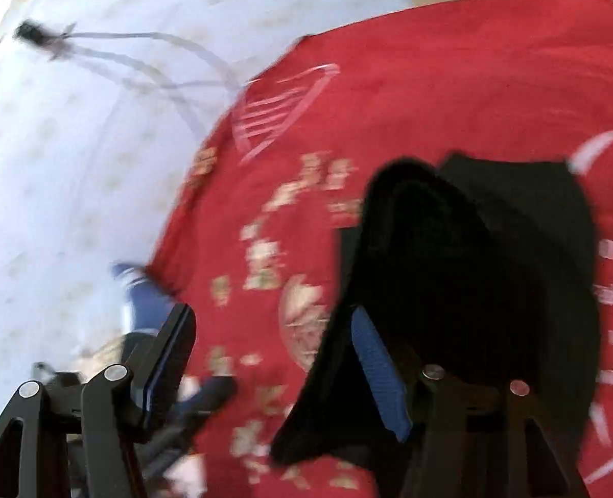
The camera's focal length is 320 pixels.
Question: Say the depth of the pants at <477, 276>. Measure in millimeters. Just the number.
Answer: 168

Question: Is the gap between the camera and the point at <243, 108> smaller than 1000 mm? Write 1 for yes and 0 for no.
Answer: 1

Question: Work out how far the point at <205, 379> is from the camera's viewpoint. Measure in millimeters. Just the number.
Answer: 404

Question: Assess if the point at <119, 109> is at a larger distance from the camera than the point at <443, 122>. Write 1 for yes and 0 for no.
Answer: 1

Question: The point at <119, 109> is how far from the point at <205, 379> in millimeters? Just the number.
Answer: 508

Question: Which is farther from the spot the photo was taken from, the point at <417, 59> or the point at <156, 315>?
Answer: point at <156, 315>

